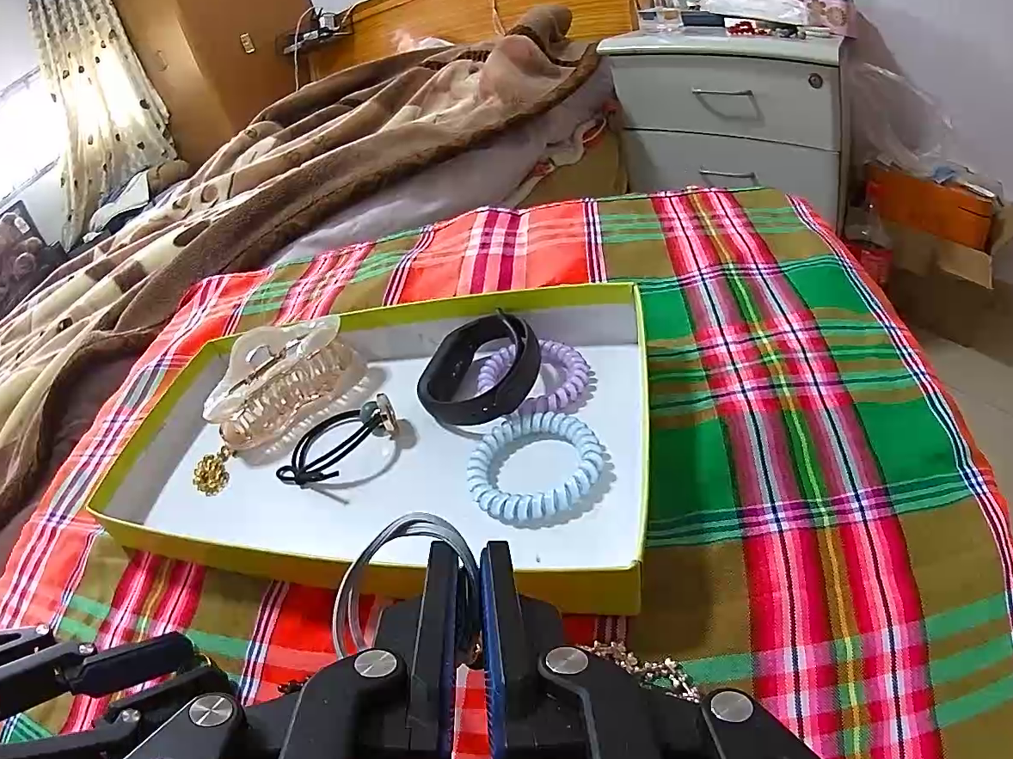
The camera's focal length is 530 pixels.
required jaw opening for the black wristband at column 445, row 370 ... 5.9 centimetres
the brown blanket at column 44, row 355 depth ... 69.7 centimetres
true distance the plaid cloth at column 832, row 560 to the black wristband at column 445, row 370 ... 18.9 centimetres
